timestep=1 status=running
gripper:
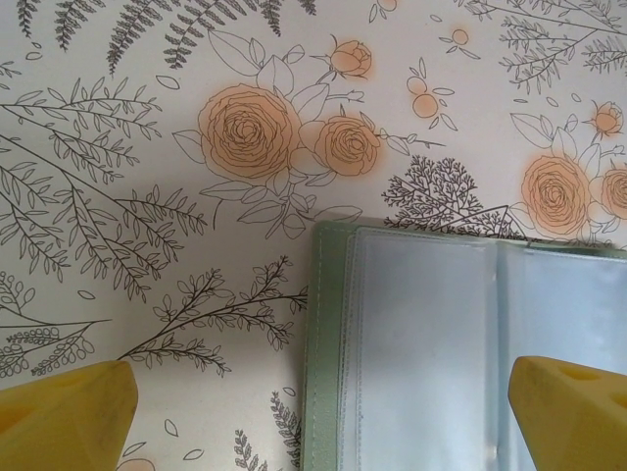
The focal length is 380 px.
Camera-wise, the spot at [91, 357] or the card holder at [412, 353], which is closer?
Going with the spot at [91, 357].
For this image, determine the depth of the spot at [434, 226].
The depth is 166 mm.
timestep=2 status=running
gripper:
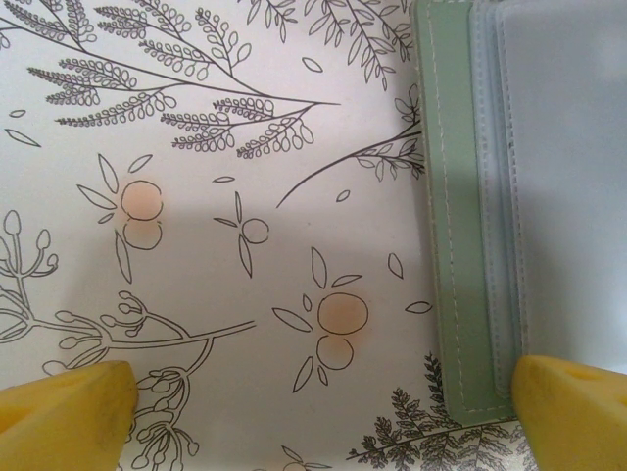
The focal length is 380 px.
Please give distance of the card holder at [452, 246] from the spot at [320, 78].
Estimated: 54 mm.
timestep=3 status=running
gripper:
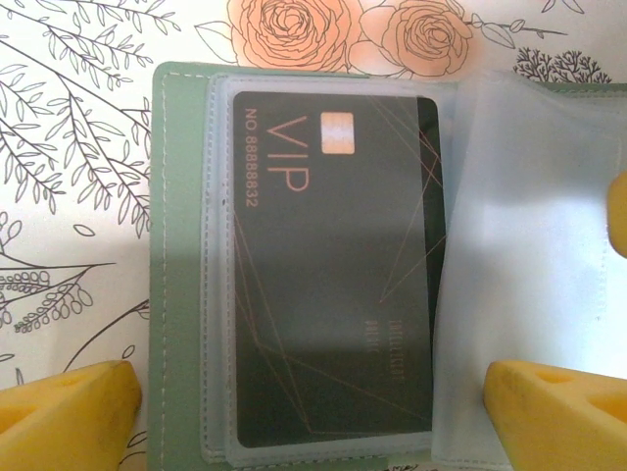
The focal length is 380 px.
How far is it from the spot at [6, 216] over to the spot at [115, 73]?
Just about 48 mm.
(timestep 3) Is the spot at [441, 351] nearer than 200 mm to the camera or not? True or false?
True.
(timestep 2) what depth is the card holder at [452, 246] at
Estimated at 96 mm.
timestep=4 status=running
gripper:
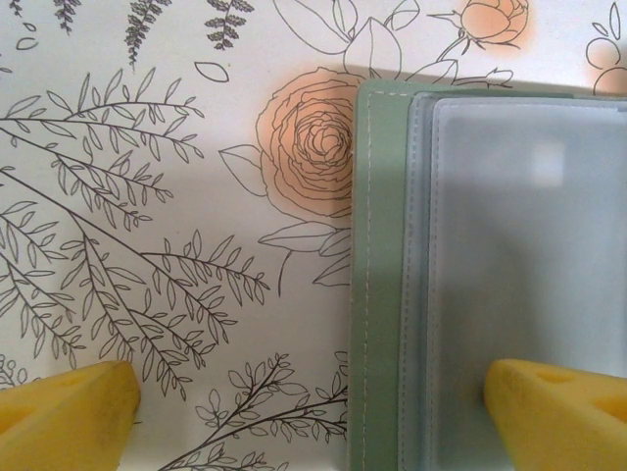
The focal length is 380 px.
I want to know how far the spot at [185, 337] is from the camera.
Looks like 96 mm.
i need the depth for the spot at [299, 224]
It's 99 mm away.
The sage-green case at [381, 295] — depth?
The depth is 93 mm.
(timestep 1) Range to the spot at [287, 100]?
Approximately 157 mm.
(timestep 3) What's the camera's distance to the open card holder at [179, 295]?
Roughly 94 mm.
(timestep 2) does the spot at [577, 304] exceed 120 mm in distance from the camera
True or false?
False.
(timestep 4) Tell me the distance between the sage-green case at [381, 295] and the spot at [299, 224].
27 mm
